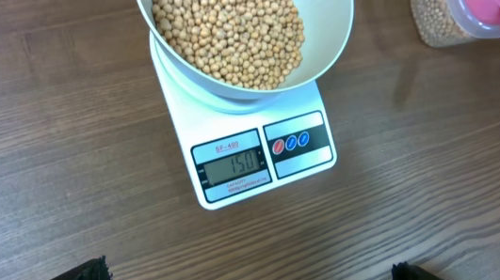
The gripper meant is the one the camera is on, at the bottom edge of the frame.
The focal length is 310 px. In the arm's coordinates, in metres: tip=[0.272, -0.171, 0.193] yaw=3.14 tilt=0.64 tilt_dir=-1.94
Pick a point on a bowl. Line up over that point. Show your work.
Bowl: pixel (329, 56)
Where the gripper would land: (202, 232)
Error right in the image ≈ 0.087 m
Error up in the image ≈ 0.143 m
Image right, in the arm's axes = (cos(yaw), sin(yaw)) = (cos(3.14), sin(3.14)) = (-1.000, 0.002)
Image up, in the arm's axes = (-sin(yaw), cos(yaw)) = (-0.002, -1.000)
Move = error right × image right + error up × image up = 0.087 × (-1.000, 0.002) + 0.143 × (-0.002, -1.000) = (-0.087, -0.143) m
Target = tip + move = (0.272, -0.171) + (-0.087, -0.143) = (0.185, -0.314) m
Length of the move = √((-0.087)² + (-0.143)²) = 0.167 m
Lined up before moving (within 0.02 m)? 0.167 ≥ 0.02, so no
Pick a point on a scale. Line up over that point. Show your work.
Scale: pixel (174, 85)
Where the gripper would land: (202, 232)
Error right in the image ≈ -0.031 m
Error up in the image ≈ 0.132 m
Image right, in the arm's axes = (cos(yaw), sin(yaw)) = (cos(3.14), sin(3.14)) = (-1.000, 0.002)
Image up, in the arm's axes = (-sin(yaw), cos(yaw)) = (-0.002, -1.000)
Move = error right × image right + error up × image up = -0.031 × (-1.000, 0.002) + 0.132 × (-0.002, -1.000) = (0.031, -0.132) m
Target = tip + move = (0.272, -0.171) + (0.031, -0.132) = (0.303, -0.303) m
Length of the move = √(0.031² + (-0.132)²) = 0.136 m
Lined up before moving (within 0.02 m)? 0.136 ≥ 0.02, so no
